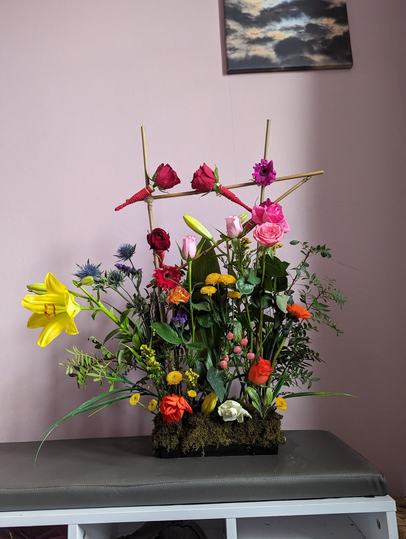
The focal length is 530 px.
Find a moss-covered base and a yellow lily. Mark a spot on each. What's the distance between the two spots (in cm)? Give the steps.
Moss-covered base: at (217, 431), depth: about 108.9 cm
Yellow lily: at (52, 310), depth: about 107.3 cm
Offset in the image plane: about 41.4 cm
Depth offset = 108.9 - 107.3 = 1.6 cm
Straight-line distance = sqrt(offset in the image plane^2 + depth offset^2) = sqrt(41.4^2 + 1.6^2) = 41.4 cm
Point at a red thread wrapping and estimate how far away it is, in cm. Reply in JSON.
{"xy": [136, 197], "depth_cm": 116.8}
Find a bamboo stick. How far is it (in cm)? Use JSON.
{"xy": [149, 208], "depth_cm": 119.4}
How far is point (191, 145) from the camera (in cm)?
146.8
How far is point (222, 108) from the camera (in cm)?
149.1
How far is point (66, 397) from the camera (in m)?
1.36
